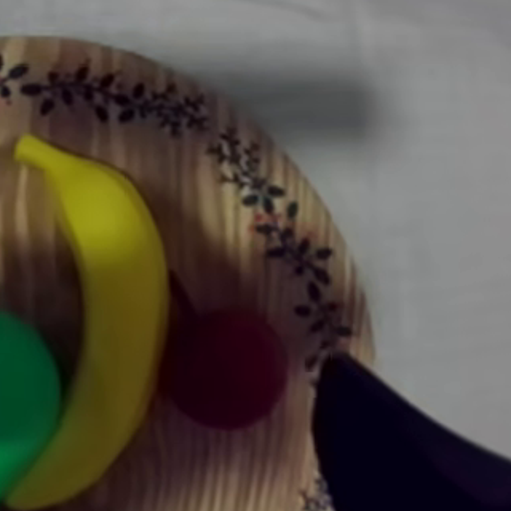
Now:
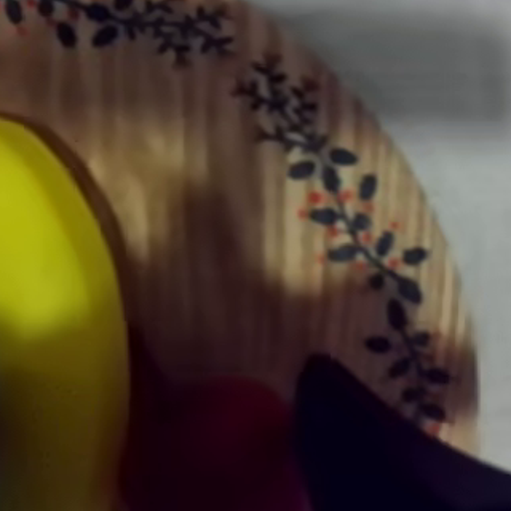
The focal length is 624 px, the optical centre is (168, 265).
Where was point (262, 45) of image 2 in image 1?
[225, 122]
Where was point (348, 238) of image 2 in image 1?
[280, 243]
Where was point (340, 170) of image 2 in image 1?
[274, 199]
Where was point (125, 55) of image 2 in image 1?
[139, 128]
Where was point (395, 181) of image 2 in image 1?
[310, 205]
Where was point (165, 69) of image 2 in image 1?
[164, 137]
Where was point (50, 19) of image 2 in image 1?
[91, 103]
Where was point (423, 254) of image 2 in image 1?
[330, 252]
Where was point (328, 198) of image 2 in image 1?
[266, 218]
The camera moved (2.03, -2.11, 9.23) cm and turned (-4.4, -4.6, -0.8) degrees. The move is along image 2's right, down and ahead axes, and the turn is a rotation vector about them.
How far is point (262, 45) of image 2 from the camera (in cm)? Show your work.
In image 1: (225, 122)
Lens distortion: too large to triangulate
Depth ≈ 15.5 cm
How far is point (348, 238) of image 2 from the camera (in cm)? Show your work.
In image 1: (280, 243)
Lens distortion: too large to triangulate
Depth ≈ 15.9 cm
